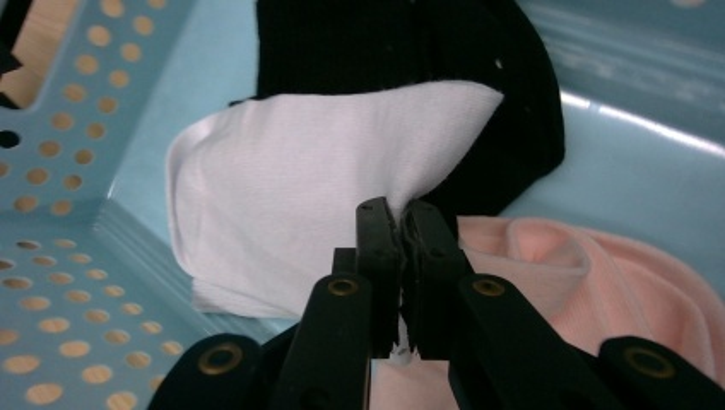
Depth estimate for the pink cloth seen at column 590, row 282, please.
0.107 m or so.

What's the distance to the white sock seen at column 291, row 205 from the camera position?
Roughly 0.130 m.

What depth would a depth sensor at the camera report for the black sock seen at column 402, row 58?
Depth: 0.132 m.

